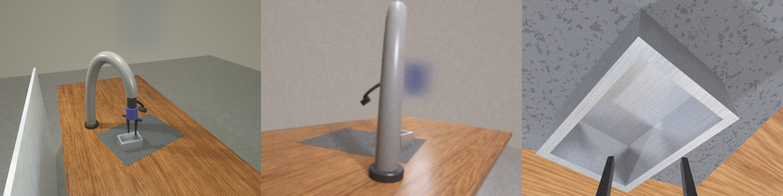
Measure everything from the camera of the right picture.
extra camera distance the tray at (638, 108) compared to the point at (776, 20) = 4.4 centimeters
the point at (725, 25) z-depth = 15.7 centimeters
sensor-to-point at (611, 41) distance = 16.4 centimeters
camera range to the point at (637, 114) = 20.4 centimeters
